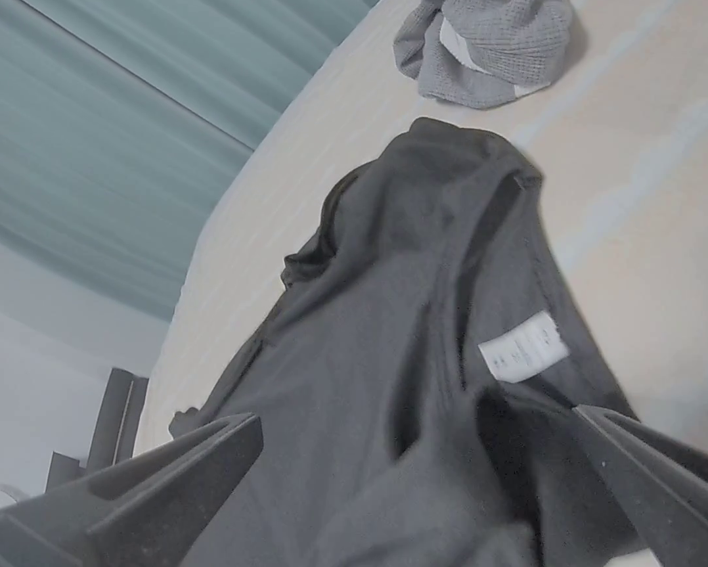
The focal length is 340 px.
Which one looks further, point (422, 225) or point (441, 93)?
point (441, 93)

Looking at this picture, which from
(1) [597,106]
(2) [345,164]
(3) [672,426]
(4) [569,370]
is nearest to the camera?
(3) [672,426]

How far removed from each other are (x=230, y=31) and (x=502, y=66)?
135.7 centimetres

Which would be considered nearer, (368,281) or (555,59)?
(555,59)

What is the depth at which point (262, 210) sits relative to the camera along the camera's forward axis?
599mm

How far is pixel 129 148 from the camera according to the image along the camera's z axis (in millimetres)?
1408

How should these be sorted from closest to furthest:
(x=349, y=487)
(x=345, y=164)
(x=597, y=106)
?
(x=597, y=106) → (x=349, y=487) → (x=345, y=164)

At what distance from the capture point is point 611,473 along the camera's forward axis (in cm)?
6.2

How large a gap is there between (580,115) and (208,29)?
4.763 feet

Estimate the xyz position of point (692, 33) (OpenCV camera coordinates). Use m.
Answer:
(0.169, -0.125, 0.090)

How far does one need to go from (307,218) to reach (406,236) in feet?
0.684

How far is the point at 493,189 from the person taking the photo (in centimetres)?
14.7

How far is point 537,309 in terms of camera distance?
0.417 ft

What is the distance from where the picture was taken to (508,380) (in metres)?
0.125

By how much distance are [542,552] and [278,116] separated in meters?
1.552

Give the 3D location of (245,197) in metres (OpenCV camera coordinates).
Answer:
(-0.270, -0.206, 0.816)

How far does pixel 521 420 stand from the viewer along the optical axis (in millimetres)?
113

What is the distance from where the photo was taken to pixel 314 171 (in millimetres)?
451

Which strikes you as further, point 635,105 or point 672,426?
point 635,105

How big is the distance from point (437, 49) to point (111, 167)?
182.8cm

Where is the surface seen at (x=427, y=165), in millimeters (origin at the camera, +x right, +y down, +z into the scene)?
(40, -66, 180)

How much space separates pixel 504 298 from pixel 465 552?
107 mm

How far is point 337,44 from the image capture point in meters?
1.141
